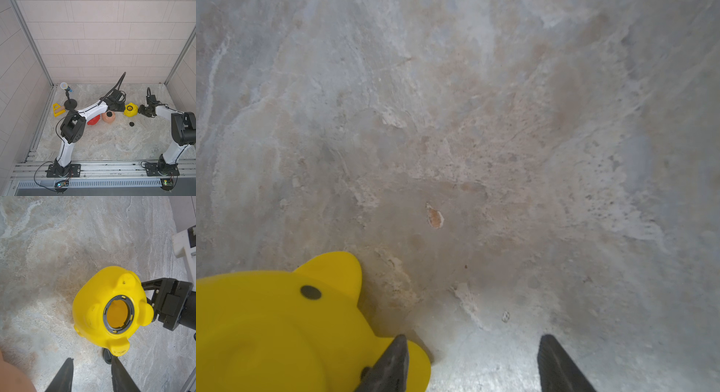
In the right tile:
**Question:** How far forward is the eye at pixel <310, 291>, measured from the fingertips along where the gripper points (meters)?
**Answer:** about 0.017 meters

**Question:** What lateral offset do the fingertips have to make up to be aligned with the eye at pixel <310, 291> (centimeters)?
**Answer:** left 7.1 centimeters

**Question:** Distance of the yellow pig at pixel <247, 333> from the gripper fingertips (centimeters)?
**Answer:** about 7.9 centimeters

